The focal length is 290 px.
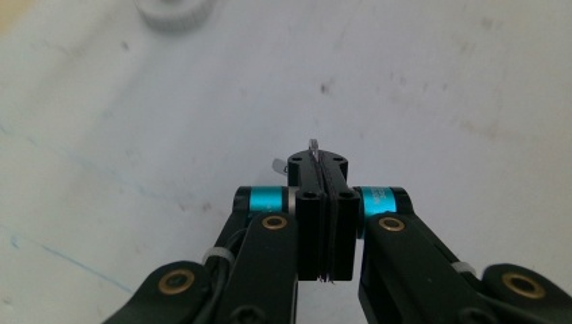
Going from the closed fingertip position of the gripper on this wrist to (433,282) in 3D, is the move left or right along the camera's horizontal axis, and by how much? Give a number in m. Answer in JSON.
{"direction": "right", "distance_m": 0.018}

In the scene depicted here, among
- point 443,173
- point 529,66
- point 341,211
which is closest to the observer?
point 341,211

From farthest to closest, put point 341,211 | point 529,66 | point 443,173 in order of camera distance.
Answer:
point 529,66
point 443,173
point 341,211

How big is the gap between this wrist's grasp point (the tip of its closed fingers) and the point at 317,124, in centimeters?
9.5

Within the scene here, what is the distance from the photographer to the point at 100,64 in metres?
0.217

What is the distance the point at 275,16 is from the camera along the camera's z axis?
0.233 meters

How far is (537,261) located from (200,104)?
0.769 feet

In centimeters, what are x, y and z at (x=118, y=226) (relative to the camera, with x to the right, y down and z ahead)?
(-10.3, 3.9, 17.8)

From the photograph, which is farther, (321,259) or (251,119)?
(251,119)

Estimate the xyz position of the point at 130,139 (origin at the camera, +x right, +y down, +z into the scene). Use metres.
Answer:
(-0.105, -0.015, 0.197)

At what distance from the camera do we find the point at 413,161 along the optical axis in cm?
19.3

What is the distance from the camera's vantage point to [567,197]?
18.5cm

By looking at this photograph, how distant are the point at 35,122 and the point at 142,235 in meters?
0.115

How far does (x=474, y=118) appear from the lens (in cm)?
20.4

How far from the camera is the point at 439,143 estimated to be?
0.648 feet

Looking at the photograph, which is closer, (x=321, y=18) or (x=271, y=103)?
(x=271, y=103)

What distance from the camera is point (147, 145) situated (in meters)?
0.195

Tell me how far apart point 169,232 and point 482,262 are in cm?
18.8

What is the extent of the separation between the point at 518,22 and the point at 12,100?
387mm

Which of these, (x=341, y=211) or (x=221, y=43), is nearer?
(x=341, y=211)

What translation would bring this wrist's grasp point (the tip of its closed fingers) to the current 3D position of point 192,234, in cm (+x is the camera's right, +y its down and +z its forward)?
(-6.6, 3.6, 6.3)

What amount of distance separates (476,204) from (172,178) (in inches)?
7.66

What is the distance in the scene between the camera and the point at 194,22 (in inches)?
8.89

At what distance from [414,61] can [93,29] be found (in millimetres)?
249

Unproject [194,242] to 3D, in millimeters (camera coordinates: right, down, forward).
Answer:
(-55, 48, 175)

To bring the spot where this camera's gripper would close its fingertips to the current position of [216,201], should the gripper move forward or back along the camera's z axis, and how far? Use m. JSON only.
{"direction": "forward", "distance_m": 0.070}

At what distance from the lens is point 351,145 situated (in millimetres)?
197
